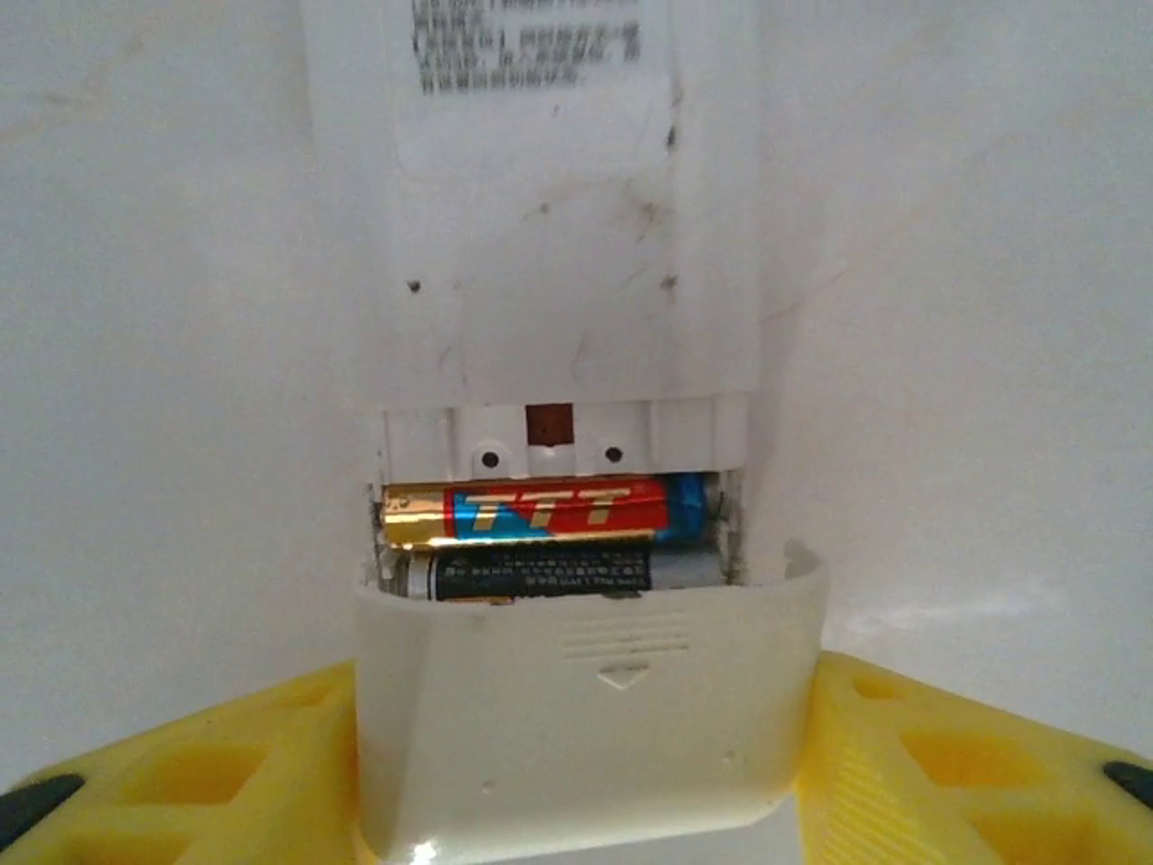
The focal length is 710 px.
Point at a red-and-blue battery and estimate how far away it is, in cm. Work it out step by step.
Location: (658, 509)
Edge pixels: (380, 519), (708, 508)
Size in pixels = sqrt((708 - 380)^2 + (519 - 508)^2) = 328 px
Physical size: about 4.1 cm
Distance = focal length * physical size / size in pixels = 710 * 4.1 / 328 = 8.9 cm
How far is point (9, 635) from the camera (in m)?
0.109
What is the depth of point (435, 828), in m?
0.077
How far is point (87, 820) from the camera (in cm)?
5.8
